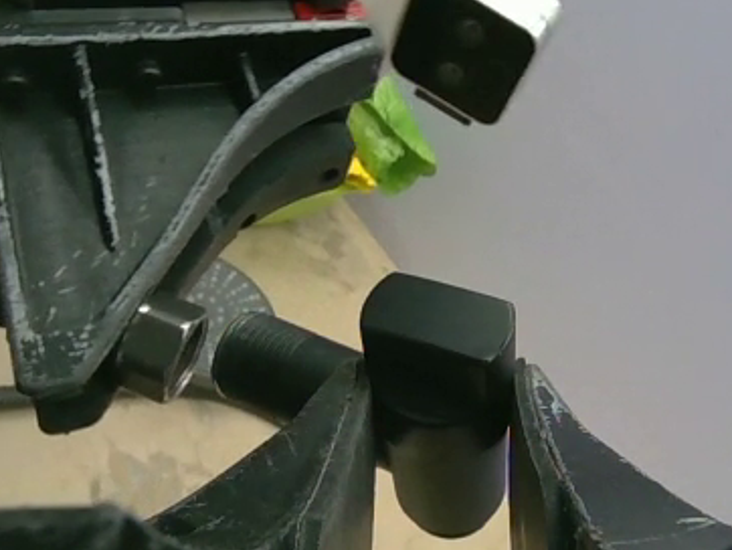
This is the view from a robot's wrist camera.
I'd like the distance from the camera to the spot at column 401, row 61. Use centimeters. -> 25.3 cm
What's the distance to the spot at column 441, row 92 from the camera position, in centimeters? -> 25.5 cm
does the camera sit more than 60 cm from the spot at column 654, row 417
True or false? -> true
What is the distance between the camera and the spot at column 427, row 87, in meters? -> 0.256 m
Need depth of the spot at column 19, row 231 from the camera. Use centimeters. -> 17.9 cm
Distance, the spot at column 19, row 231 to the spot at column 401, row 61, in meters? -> 0.127 m
